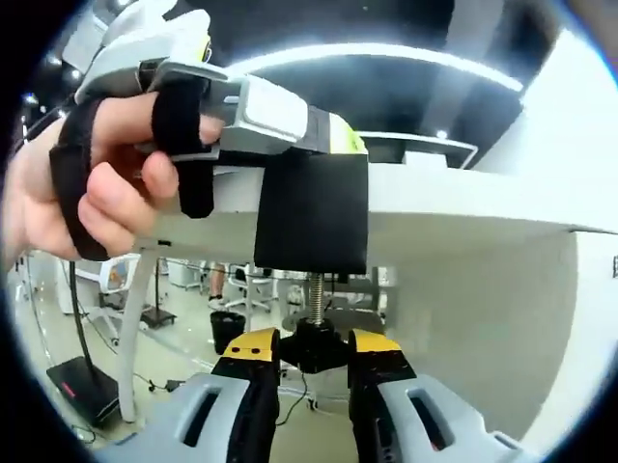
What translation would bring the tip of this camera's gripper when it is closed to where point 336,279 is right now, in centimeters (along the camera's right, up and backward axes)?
(4.7, -9.8, -52.3)

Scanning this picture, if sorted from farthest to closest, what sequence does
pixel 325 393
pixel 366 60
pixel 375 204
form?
pixel 366 60 > pixel 325 393 > pixel 375 204

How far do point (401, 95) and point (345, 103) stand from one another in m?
0.81

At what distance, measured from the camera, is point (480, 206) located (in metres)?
0.07

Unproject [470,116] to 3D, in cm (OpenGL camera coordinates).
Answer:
(225.8, 172.3, -202.8)

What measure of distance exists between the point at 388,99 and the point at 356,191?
9.786ft

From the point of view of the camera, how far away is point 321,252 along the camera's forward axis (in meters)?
0.08

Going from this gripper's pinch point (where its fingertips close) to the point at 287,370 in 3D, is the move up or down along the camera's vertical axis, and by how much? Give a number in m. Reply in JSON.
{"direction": "down", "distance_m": 0.776}

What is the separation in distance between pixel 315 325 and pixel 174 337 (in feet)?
5.57

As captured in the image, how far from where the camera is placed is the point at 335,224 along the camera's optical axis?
0.275ft

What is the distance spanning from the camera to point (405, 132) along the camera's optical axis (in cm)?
284.0

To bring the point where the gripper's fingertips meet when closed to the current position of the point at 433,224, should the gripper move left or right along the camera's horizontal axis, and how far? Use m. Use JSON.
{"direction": "right", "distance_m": 0.049}

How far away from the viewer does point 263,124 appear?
65 millimetres

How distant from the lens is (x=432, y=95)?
1.94m

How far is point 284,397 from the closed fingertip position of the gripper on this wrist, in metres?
0.99

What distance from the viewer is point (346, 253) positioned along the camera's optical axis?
0.08 meters

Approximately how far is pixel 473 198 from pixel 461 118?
3370 mm

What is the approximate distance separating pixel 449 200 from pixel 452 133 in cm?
363.1

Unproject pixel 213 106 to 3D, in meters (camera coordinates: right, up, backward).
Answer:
(-0.041, 0.050, -0.062)

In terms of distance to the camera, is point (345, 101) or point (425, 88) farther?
point (345, 101)

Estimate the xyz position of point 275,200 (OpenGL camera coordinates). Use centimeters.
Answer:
(-2.0, 1.5, -9.1)

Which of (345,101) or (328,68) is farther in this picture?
(345,101)

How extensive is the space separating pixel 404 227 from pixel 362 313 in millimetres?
1067

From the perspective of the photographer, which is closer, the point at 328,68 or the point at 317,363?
the point at 317,363

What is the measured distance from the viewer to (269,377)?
6.2cm

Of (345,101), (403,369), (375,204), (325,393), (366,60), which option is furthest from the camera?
(345,101)

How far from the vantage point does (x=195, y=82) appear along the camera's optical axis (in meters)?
0.05
